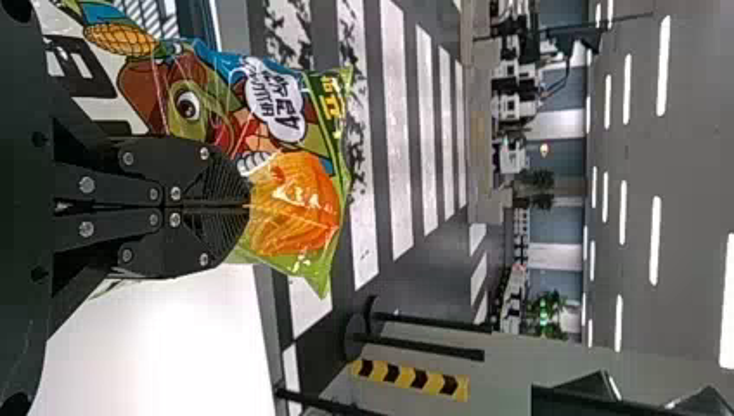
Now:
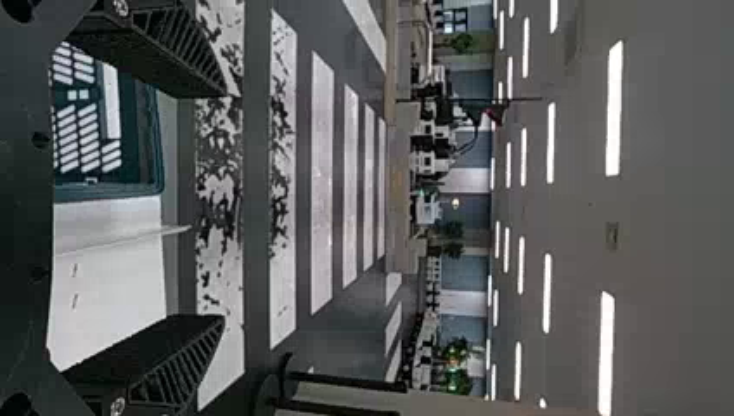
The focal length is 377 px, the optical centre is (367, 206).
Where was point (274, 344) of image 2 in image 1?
[358, 286]
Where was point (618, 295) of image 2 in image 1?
out of view
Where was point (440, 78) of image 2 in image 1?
[523, 10]
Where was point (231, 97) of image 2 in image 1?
[300, 44]
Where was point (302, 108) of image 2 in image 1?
[372, 52]
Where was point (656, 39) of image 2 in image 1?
out of view
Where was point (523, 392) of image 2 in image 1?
[623, 345]
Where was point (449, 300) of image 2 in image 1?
[539, 254]
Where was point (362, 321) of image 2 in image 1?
[446, 269]
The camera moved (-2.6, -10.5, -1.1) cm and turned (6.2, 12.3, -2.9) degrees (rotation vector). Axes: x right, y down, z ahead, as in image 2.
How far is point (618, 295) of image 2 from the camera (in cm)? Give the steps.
In image 1: out of view, so can't triangulate
Depth ≈ 344.1 cm
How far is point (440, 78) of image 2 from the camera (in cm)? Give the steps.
In image 1: (523, 10)
Lens distortion: small
Without the rotation = (523, 10) rotated by (-6.2, -12.3, 2.9) degrees = (437, 75)
Shift in x = 437 - 440 = -3 px, too small to triangulate
Depth ≈ 893.0 cm
